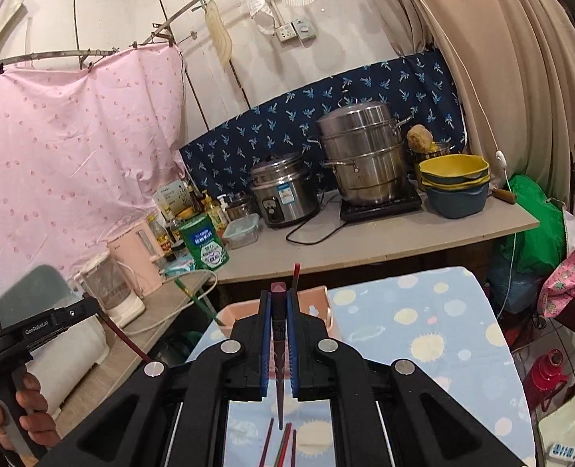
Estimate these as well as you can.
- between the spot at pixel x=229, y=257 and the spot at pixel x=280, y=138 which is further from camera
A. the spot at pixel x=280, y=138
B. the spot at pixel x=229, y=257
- A
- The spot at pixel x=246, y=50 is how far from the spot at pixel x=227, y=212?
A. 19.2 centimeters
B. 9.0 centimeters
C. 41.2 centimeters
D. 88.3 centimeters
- D
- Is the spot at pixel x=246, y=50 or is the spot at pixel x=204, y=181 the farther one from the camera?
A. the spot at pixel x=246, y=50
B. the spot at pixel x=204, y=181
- B
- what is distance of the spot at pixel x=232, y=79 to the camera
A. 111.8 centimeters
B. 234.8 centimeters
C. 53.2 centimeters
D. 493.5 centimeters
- A
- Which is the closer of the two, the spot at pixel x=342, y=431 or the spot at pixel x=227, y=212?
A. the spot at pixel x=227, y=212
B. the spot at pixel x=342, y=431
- B
